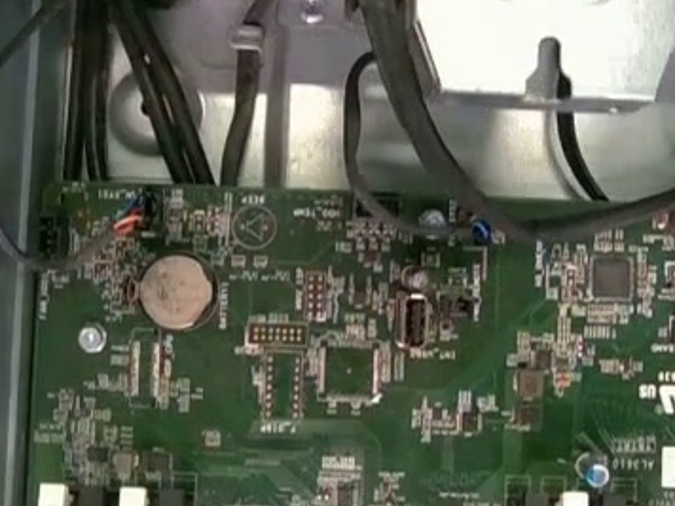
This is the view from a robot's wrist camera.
The spot at (277, 455) has a depth from the camera of 8 inches.
The spot at (262, 340) appears at a camera distance of 8 inches.
Measured from the camera, the spot at (670, 336) is 8 inches away.
The camera's distance to the round coin battery near (179, 289) comes out to 8 inches.
The spot at (340, 171) is at a depth of 9 inches.
